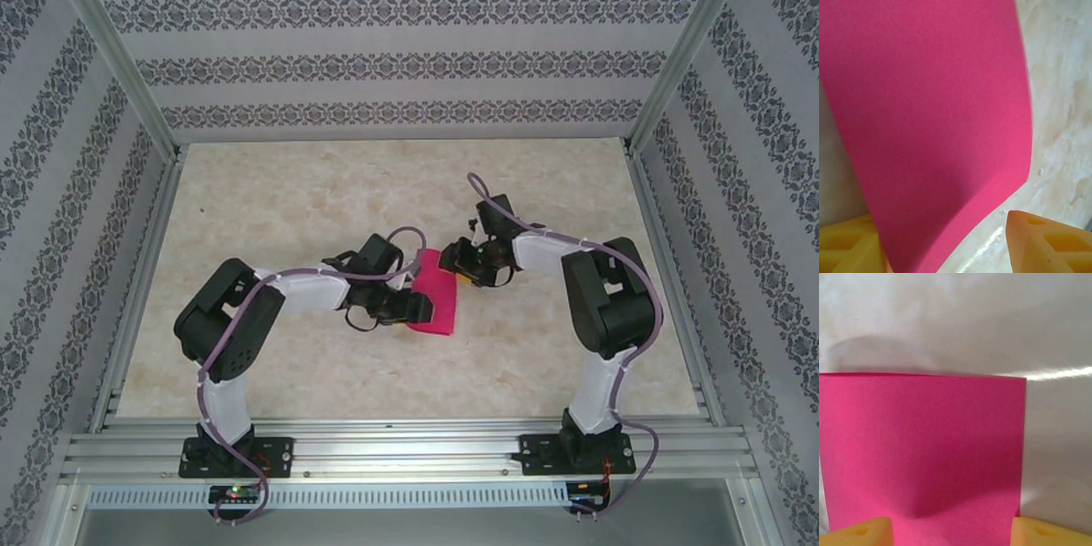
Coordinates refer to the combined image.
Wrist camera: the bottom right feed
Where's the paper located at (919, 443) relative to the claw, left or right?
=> Left.
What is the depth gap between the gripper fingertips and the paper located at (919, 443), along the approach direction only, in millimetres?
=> It's 22 mm.
